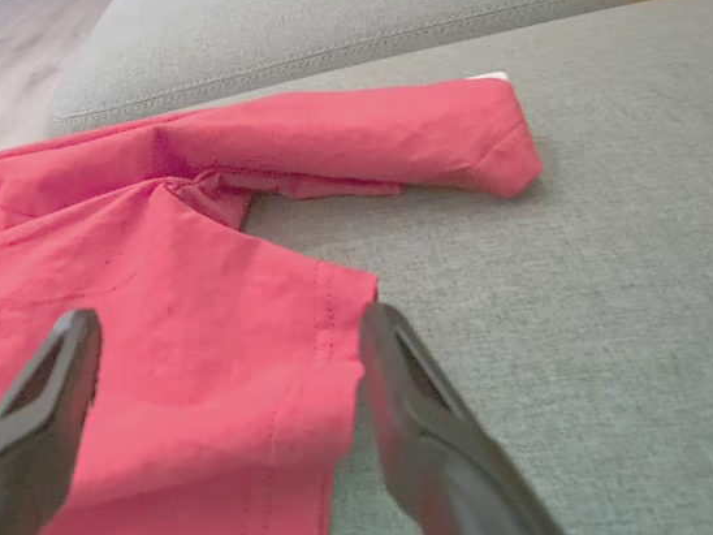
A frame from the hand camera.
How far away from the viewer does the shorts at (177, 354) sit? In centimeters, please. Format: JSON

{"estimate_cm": 18.0}

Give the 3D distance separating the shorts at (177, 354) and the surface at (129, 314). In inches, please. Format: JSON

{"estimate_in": 0.9}

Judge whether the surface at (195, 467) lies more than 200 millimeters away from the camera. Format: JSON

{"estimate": false}

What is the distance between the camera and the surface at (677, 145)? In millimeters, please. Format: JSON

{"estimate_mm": 264}

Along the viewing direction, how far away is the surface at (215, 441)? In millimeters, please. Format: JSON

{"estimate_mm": 149}

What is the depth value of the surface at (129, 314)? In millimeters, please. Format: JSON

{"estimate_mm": 190}

